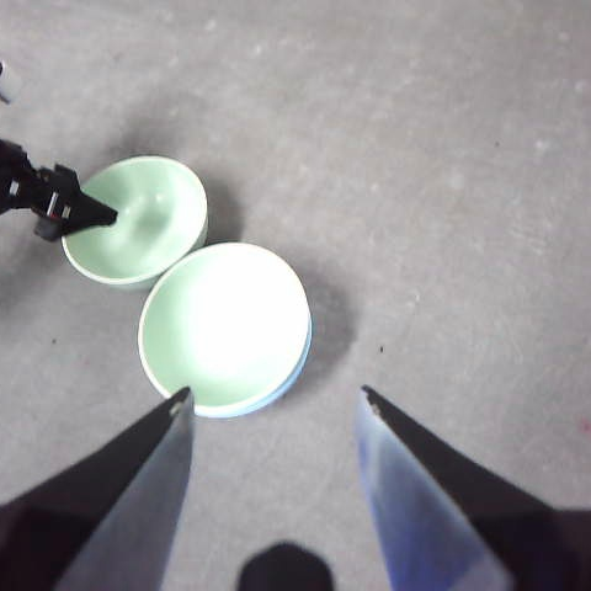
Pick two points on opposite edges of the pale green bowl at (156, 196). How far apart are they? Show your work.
Real size ≈ 13.3 cm
Edges: (77, 268), (192, 172)
Apparent size = √((192 − 77)² + (268 − 172)²) = 150 px
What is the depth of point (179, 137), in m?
0.610
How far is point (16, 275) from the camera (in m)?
0.564
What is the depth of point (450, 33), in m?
0.611
